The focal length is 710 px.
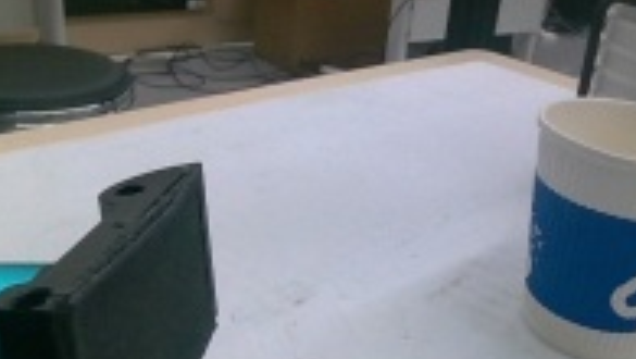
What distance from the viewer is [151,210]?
0.297ft

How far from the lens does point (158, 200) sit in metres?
0.094

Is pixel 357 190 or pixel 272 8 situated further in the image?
pixel 272 8

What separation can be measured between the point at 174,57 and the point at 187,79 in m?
0.289

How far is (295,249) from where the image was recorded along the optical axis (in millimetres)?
345

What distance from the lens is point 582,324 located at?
0.269 metres

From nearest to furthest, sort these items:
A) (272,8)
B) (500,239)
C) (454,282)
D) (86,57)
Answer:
(454,282), (500,239), (86,57), (272,8)

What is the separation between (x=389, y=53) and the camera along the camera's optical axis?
248.5cm

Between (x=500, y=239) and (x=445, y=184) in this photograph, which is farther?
(x=445, y=184)

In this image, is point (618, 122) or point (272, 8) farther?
point (272, 8)

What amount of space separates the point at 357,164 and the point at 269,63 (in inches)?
96.54

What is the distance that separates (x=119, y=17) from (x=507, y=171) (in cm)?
246.5

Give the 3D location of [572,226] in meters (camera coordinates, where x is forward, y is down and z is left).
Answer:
(0.256, 0.018, -0.095)

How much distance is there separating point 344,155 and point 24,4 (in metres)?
1.715

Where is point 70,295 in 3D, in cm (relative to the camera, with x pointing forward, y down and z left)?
(7.1, 1.1, 2.3)

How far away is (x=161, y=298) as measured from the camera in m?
0.089

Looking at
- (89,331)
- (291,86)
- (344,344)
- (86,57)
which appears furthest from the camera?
(86,57)

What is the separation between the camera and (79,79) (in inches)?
47.32

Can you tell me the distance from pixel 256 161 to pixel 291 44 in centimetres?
232.0

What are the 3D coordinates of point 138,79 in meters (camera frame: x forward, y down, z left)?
(2.521, -0.337, 0.599)

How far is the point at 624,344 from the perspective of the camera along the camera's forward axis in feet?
0.886

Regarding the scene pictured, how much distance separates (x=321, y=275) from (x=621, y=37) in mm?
203

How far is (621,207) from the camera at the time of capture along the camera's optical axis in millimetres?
240
